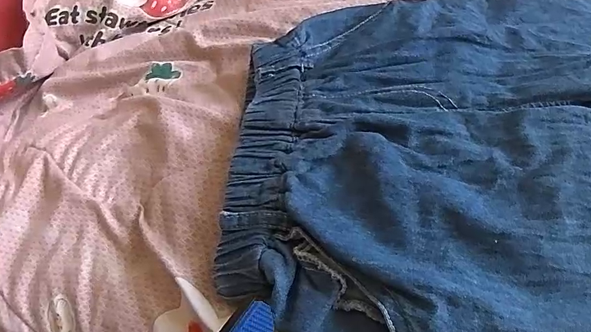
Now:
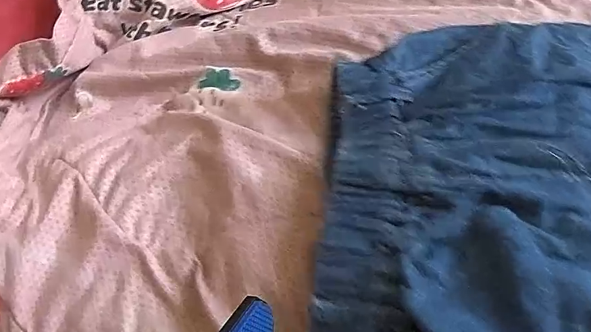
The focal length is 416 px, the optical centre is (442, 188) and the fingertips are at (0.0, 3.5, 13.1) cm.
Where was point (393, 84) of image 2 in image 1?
[298, 56]
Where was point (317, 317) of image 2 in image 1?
[224, 228]
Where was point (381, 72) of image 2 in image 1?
[288, 47]
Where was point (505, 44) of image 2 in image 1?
[396, 16]
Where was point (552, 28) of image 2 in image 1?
[441, 0]
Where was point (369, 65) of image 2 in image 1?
[278, 43]
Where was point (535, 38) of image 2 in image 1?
[424, 9]
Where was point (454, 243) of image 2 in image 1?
[331, 161]
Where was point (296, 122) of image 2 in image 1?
[221, 95]
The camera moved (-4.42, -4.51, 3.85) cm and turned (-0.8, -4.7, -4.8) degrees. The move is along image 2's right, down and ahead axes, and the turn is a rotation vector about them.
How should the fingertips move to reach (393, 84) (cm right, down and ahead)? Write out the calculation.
Match in image 1: (298, 56)
Lens distortion: too large to triangulate
Estimated depth ≈ 25.1 cm
Right of the camera = (x - centre x) · depth / focal length = (393 - 442) · 25.1 / 416 = -3.0 cm
Down from the camera = (y - centre y) · depth / focal length = (84 - 188) · 25.1 / 416 = -6.3 cm
Offset = (right, down, depth) - fingertips = (-3.0, -6.3, 25.1) - (0.0, 3.5, 13.1) = (-3.0, -9.8, 12.0) cm
Between the fingers? no
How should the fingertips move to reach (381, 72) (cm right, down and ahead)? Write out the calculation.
Match in image 1: (288, 47)
Lens distortion: too large to triangulate
Estimated depth ≈ 25.4 cm
Right of the camera ≈ -3.8 cm
Down from the camera ≈ -7.3 cm
Offset = (right, down, depth) - fingertips = (-3.8, -7.3, 25.4) - (0.0, 3.5, 13.1) = (-3.8, -10.8, 12.3) cm
Between the fingers? no
